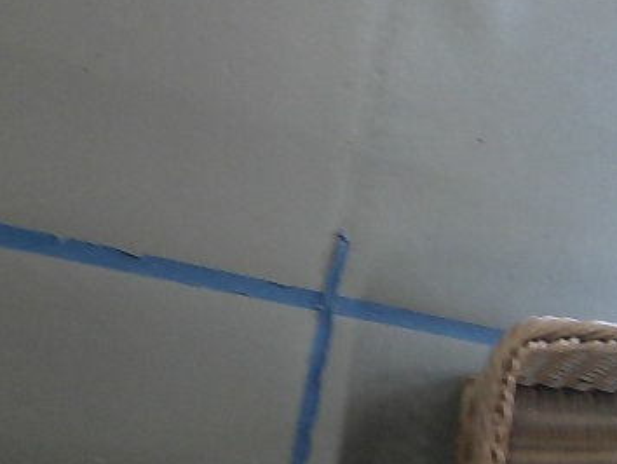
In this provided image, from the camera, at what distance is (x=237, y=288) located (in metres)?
0.390

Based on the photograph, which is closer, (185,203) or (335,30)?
(185,203)

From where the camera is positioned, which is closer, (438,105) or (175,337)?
(175,337)

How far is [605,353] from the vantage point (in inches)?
16.33

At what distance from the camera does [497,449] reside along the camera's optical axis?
1.243 ft

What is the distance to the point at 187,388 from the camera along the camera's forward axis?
0.375 metres

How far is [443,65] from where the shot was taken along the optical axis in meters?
0.461

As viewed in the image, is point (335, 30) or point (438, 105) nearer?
point (335, 30)

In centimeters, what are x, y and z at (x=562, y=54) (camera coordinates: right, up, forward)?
(16.2, 11.3, 50.7)

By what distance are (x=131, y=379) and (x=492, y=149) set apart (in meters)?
0.244

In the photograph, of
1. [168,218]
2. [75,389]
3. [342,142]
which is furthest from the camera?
[342,142]

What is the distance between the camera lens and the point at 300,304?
15.86 inches

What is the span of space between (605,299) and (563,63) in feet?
0.502

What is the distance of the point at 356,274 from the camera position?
0.420m

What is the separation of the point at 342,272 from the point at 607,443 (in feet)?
0.683

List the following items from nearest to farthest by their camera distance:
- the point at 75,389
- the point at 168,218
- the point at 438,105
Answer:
the point at 75,389
the point at 168,218
the point at 438,105

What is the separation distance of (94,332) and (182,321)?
39 mm

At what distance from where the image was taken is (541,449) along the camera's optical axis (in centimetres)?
45.8

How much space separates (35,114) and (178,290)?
0.099m

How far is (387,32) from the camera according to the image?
44.6 cm

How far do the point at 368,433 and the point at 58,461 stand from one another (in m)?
0.148

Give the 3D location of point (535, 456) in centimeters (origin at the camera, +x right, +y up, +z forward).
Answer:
(12.9, -12.7, 45.6)

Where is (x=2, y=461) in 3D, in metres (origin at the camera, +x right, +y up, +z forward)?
(-0.124, -0.093, 0.342)
